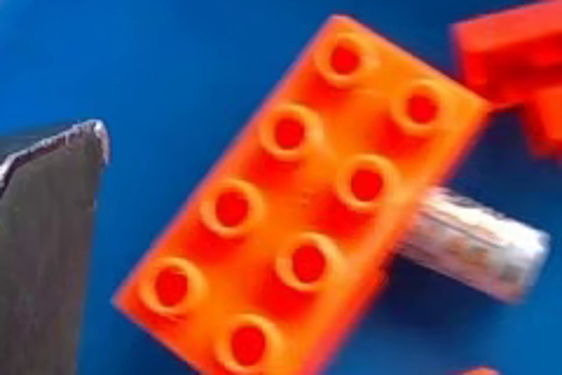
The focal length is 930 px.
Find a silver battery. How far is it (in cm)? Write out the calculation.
Pixel: (476, 244)
Edges: (459, 281), (492, 208)
Size in the image = sqrt((492 - 459)**2 + (281 - 208)**2) = 80 px
True size ~ 1.3 cm
Depth = focal length * true size / size in the image = 930 * 1.3 / 80 = 15.1 cm
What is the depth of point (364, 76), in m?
0.141
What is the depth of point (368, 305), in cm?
15.4
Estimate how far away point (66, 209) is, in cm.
8.7
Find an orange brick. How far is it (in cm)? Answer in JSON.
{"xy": [303, 193], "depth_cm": 13.8}
